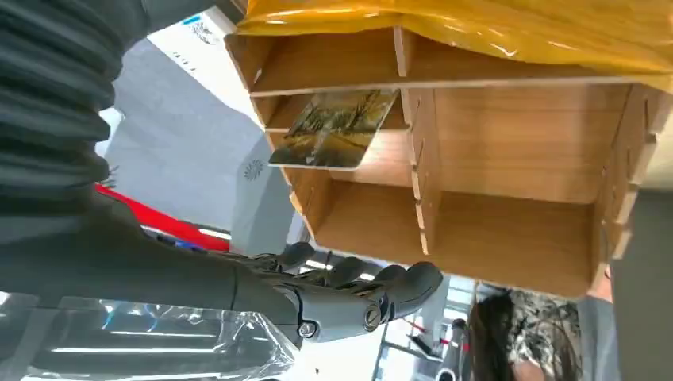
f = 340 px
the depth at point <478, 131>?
21 centimetres
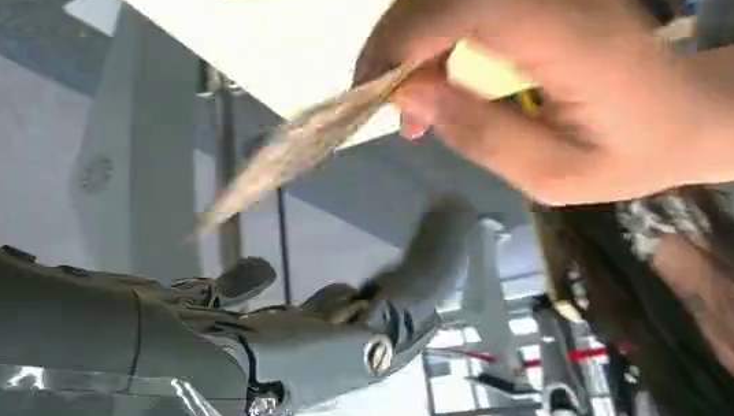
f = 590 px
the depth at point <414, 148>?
271 centimetres
